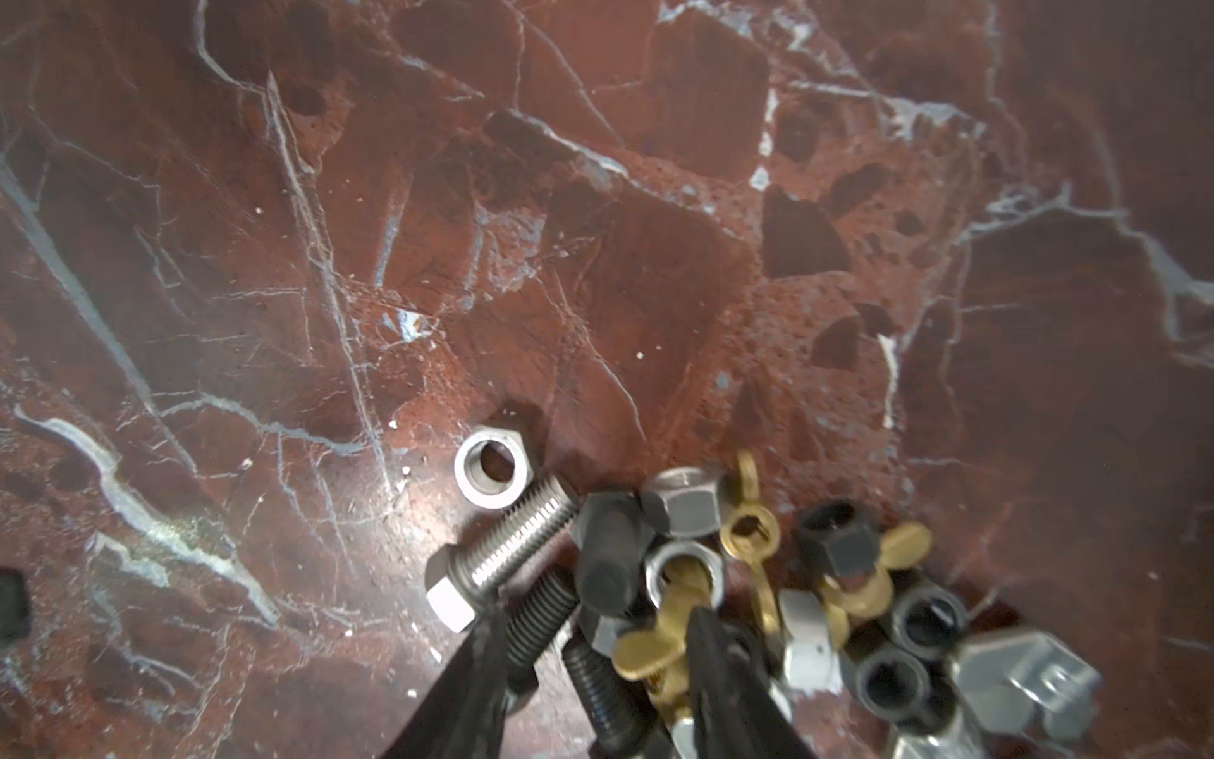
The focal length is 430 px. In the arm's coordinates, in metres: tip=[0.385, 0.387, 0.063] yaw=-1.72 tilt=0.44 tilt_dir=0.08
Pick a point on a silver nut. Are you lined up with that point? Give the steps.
Silver nut: pixel (685, 496)
Going straight down, the gripper lands at: (602, 600)
Gap right in the image ≈ 0.021 m
Gap up in the image ≈ 0.020 m
Image right, in the arm's axes = (cos(yaw), sin(yaw)) = (cos(-1.72), sin(-1.72)) = (-0.149, -0.989)
Image up, in the arm's axes = (-sin(yaw), cos(yaw)) = (0.989, -0.149)
Move = gap right * image right + gap up * image up = 0.021 * (-0.149, -0.989) + 0.020 * (0.989, -0.149) = (0.017, -0.024) m
Target = tip + move = (0.385, 0.387) + (0.017, -0.024) = (0.402, 0.363) m
Length of the move = sqrt(0.017^2 + (-0.024)^2) = 0.029 m
Lined up (within 0.02 m)? 0.029 >= 0.02, so no
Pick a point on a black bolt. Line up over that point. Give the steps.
Black bolt: pixel (621, 720)
Going straight down, the gripper lands at: (602, 600)
Gap right in the image ≈ 0.003 m
Gap up in the image ≈ -0.048 m
Image right, in the arm's axes = (cos(yaw), sin(yaw)) = (cos(-1.72), sin(-1.72)) = (-0.149, -0.989)
Image up, in the arm's axes = (-sin(yaw), cos(yaw)) = (0.989, -0.149)
Move = gap right * image right + gap up * image up = 0.003 * (-0.149, -0.989) + (-0.048) * (0.989, -0.149) = (-0.048, 0.004) m
Target = tip + move = (0.385, 0.387) + (-0.048, 0.004) = (0.337, 0.391) m
Length of the move = sqrt((-0.048)^2 + 0.004^2) = 0.048 m
Lined up to begin with (within 0.02 m)? 0.048 >= 0.02, so no
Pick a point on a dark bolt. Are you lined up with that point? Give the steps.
Dark bolt: pixel (613, 536)
Going straight down, the gripper lands at: (602, 600)
Gap right in the image ≈ 0.001 m
Gap up in the image ≈ 0.010 m
Image right, in the arm's axes = (cos(yaw), sin(yaw)) = (cos(-1.72), sin(-1.72)) = (-0.149, -0.989)
Image up, in the arm's axes = (-sin(yaw), cos(yaw)) = (0.989, -0.149)
Move = gap right * image right + gap up * image up = 0.001 * (-0.149, -0.989) + 0.010 * (0.989, -0.149) = (0.010, -0.002) m
Target = tip + move = (0.385, 0.387) + (0.010, -0.002) = (0.395, 0.385) m
Length of the move = sqrt(0.010^2 + (-0.002)^2) = 0.010 m
Lined up (within 0.02 m)? 0.010 < 0.02, so yes
